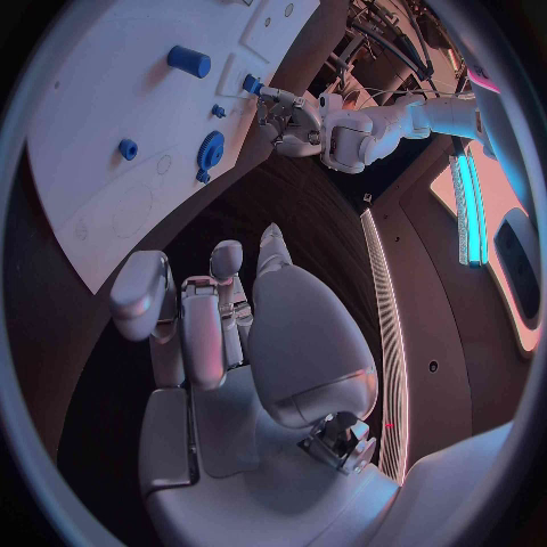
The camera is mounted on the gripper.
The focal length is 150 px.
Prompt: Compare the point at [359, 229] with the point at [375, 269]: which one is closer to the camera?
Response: The point at [375, 269]

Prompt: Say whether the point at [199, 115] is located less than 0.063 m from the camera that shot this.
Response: No

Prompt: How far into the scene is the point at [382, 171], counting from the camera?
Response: 2.10 m

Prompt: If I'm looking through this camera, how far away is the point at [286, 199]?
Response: 1.35 m

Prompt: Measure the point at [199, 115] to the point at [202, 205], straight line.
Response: 0.23 m

